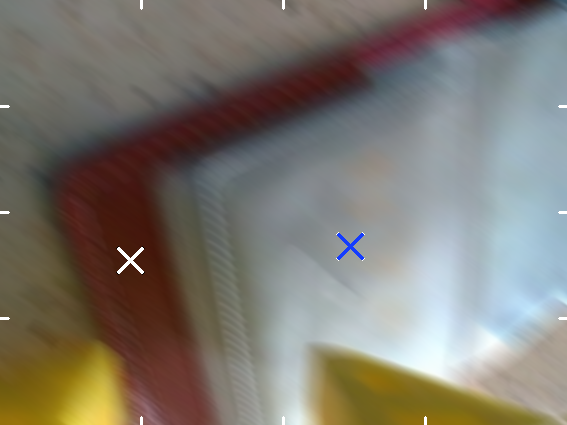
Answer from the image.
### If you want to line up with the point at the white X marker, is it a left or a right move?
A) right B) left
B

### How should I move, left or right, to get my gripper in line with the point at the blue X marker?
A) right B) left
A

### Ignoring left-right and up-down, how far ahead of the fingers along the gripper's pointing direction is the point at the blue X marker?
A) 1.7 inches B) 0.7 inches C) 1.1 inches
B

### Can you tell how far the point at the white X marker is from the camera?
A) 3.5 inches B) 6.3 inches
A

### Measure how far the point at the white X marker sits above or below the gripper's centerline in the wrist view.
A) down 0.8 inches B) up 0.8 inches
B

